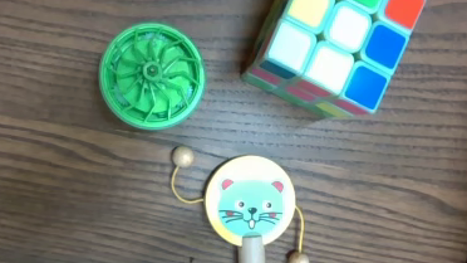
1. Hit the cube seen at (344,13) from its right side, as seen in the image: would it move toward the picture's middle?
yes
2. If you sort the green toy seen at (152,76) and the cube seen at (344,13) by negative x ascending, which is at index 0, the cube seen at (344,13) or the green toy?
the cube
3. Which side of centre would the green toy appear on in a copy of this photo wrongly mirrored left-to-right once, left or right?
right
